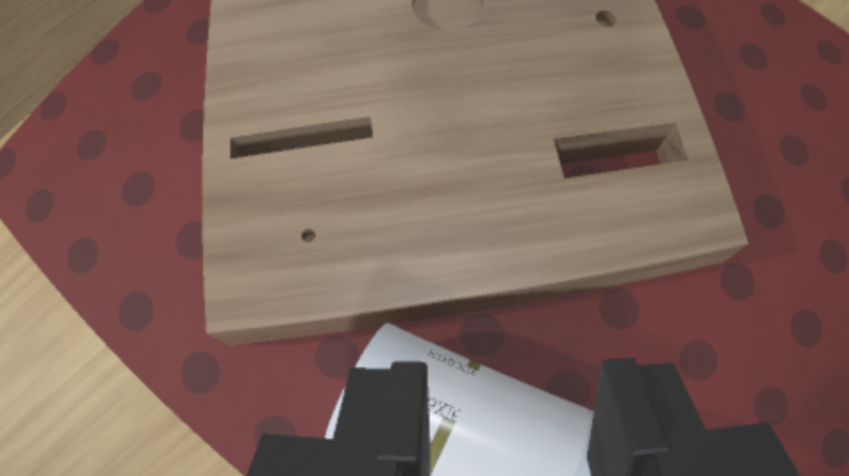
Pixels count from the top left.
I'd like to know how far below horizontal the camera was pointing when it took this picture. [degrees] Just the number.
71
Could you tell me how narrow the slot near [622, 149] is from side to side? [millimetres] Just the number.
16
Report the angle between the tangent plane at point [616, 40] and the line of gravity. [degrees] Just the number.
90
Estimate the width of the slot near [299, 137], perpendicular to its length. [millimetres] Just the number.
9
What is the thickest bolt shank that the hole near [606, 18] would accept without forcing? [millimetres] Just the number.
9
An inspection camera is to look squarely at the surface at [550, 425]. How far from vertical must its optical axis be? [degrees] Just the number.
33
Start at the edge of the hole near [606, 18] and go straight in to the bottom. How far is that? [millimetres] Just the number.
7
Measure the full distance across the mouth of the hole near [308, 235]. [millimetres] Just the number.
5
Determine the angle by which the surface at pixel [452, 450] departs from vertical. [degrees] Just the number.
78
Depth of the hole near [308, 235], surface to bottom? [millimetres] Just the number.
6
